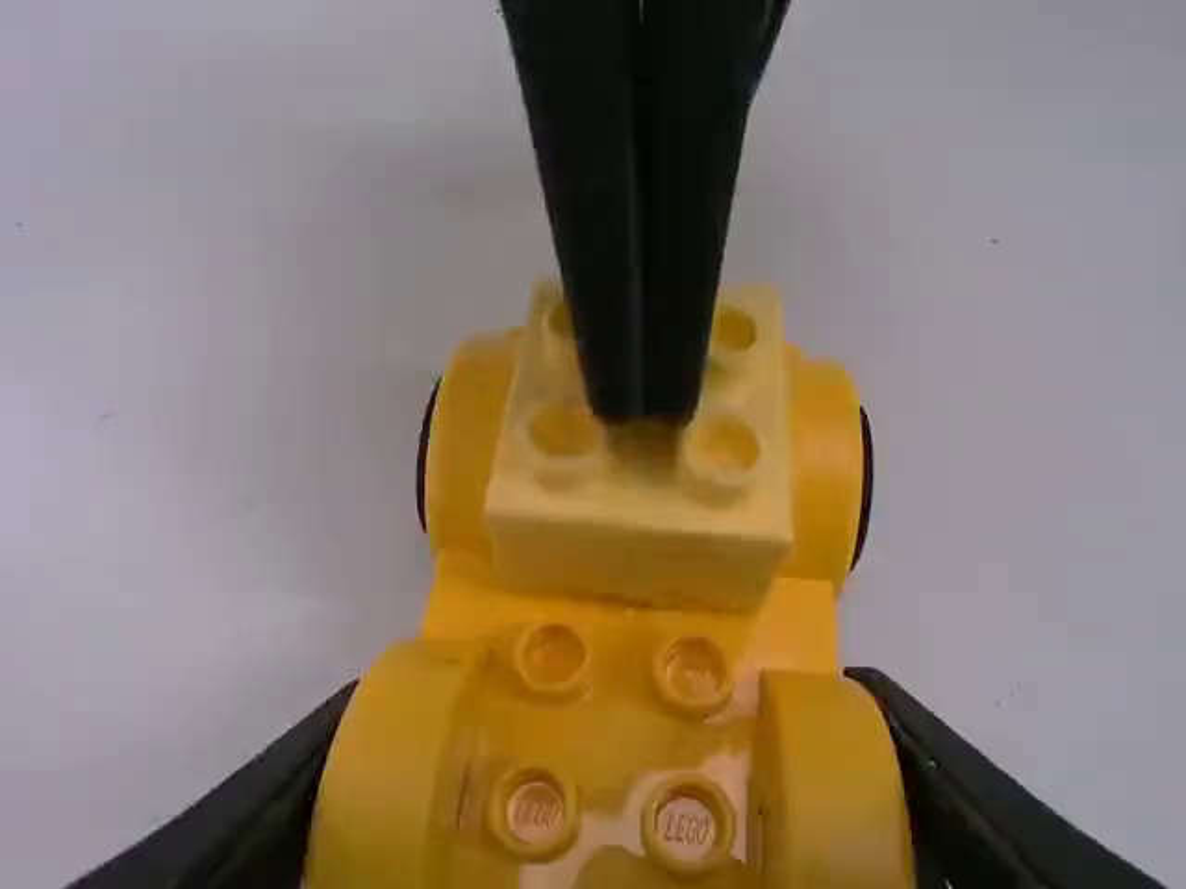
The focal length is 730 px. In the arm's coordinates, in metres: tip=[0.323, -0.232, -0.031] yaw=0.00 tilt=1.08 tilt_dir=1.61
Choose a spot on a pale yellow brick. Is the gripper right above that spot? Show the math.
Pale yellow brick: at (640, 547)
Going straight down, the gripper lands at: (612, 714)
Gap right in the image ≈ 0.005 m
Gap up in the image ≈ 0.009 m
Image right, in the arm's axes = (cos(yaw), sin(yaw)) = (cos(0.00), sin(0.00)) = (1.000, 0.000)
Image up, in the arm's axes = (-sin(yaw), cos(yaw)) = (0.000, 1.000)
Move = gap right * image right + gap up * image up = 0.005 * (1.000, 0.000) + 0.009 * (0.000, 1.000) = (0.005, 0.009) m
Goal = tip + move = (0.323, -0.232) + (0.005, 0.009) = (0.328, -0.223) m
Distance to move = sqrt(0.005^2 + 0.009^2) = 0.010 m
Lined up (within 0.02 m)? 0.010 < 0.02, so yes
